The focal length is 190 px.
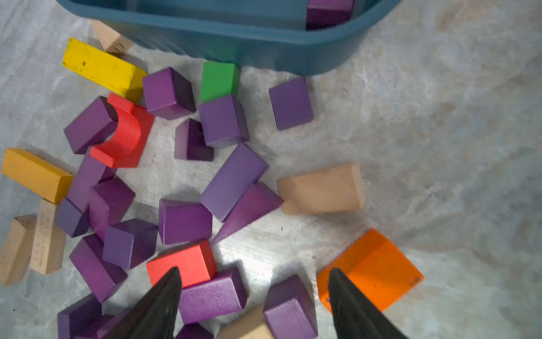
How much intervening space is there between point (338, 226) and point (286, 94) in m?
0.107

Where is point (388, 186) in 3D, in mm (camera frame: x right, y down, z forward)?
(101, 13, 148)

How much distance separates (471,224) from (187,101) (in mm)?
237

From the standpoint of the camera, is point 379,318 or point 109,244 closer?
point 379,318

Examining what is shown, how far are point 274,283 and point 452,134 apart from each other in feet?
0.574

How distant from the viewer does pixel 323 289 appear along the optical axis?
0.139 meters

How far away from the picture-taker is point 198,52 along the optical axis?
16.2cm

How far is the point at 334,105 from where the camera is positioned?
6.10 inches

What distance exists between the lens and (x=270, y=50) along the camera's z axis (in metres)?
0.125

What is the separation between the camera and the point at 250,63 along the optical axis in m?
0.154

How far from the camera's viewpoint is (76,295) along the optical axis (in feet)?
0.694

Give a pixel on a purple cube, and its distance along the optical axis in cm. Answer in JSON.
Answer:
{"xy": [290, 305], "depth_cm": 13.7}

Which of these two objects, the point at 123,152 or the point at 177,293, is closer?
the point at 177,293

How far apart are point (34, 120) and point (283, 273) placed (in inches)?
12.78

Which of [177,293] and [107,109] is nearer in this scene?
[177,293]

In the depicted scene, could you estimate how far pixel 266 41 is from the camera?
0.349 ft

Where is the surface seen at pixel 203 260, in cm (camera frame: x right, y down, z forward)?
(-4.7, 7.3, 16.5)

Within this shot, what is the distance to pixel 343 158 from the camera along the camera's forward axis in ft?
0.504

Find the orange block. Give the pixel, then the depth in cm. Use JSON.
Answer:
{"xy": [372, 269], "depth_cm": 12.5}
